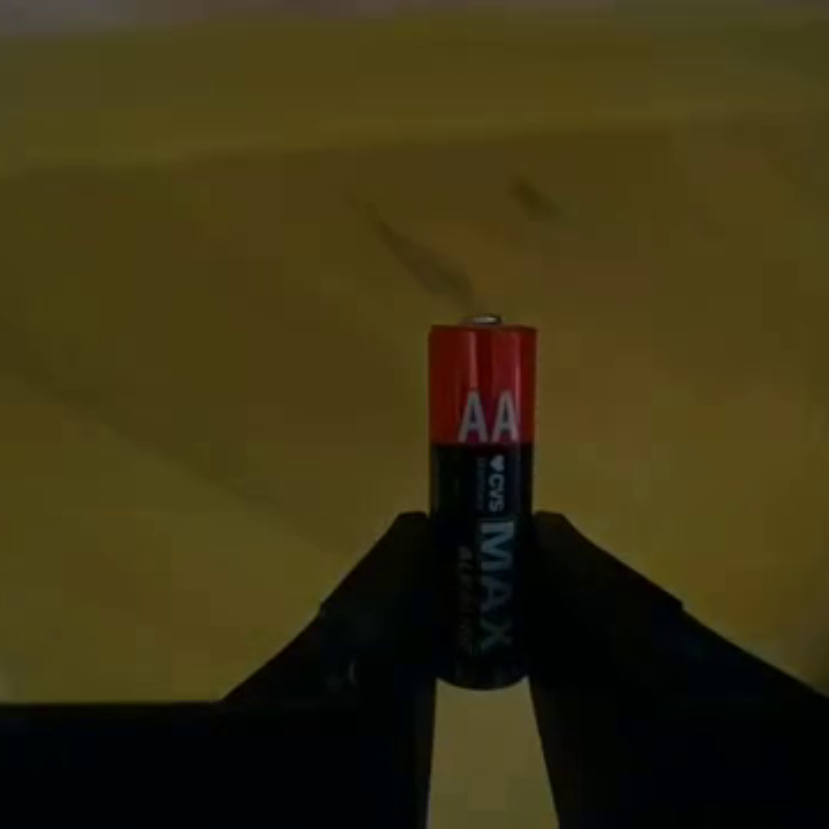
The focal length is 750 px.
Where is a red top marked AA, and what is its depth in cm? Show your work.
Position in the image: (482, 381)
Opposite edges: (482, 325), (482, 443)
Apparent size = 443 - 325 = 118 px
True size ≈ 1.5 cm
Distance from the camera = focal length · true size / apparent size = 750 · 1.5 / 118 = 9.5 cm
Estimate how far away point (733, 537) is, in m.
0.156
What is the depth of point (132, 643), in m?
0.143
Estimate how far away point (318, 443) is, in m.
0.135
